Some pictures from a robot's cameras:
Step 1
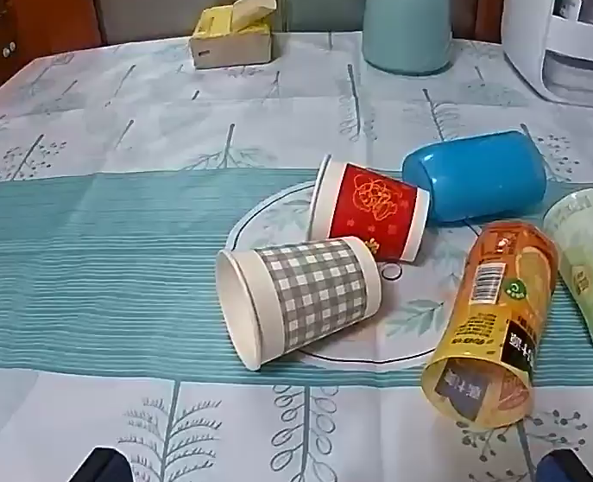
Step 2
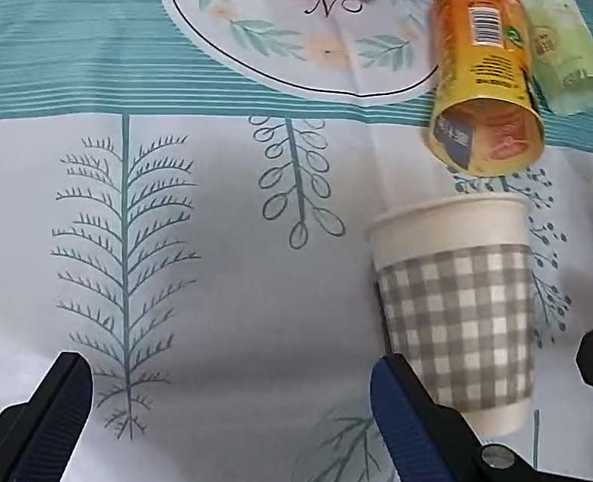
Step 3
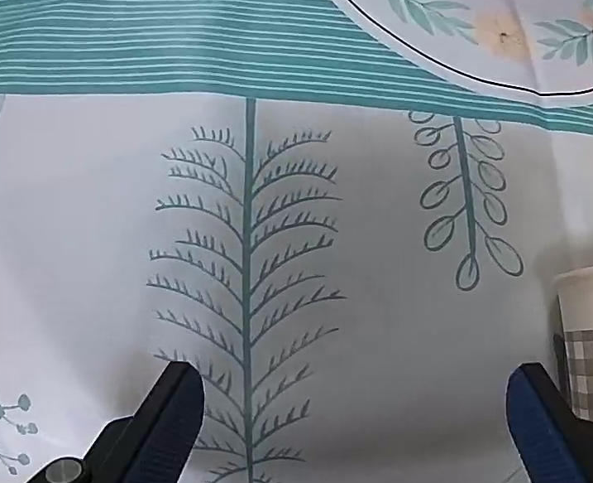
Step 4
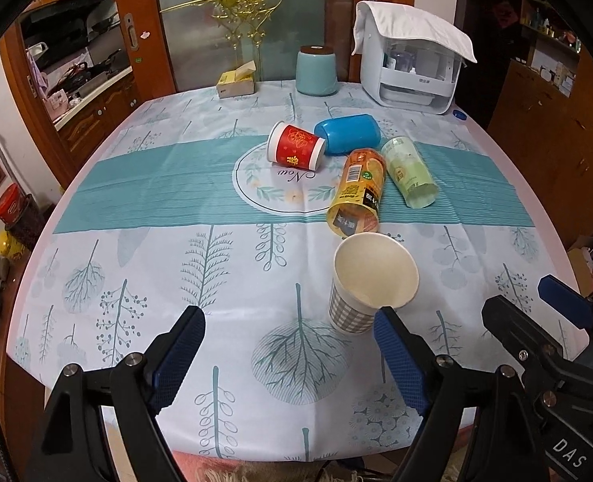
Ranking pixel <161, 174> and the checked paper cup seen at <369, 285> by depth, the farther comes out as pixel <161, 174>.
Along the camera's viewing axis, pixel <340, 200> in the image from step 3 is 7 in out.
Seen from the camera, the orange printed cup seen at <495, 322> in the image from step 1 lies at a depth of 11 in.
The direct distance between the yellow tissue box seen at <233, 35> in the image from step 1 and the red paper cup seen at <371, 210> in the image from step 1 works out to 16 in.
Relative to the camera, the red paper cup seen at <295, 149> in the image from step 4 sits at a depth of 14 in.
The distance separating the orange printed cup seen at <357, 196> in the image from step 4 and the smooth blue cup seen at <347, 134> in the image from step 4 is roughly 7 in.
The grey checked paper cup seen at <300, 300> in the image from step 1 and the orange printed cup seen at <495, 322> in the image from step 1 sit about 4 in from each other.
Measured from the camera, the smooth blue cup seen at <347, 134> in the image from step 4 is 15 in away.
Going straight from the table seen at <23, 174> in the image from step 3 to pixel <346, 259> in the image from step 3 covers 5 in.
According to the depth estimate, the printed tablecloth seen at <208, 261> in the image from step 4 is 11 in from the camera.
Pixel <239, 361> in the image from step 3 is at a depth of 6 in.
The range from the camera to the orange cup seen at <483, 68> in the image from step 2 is 8 in.
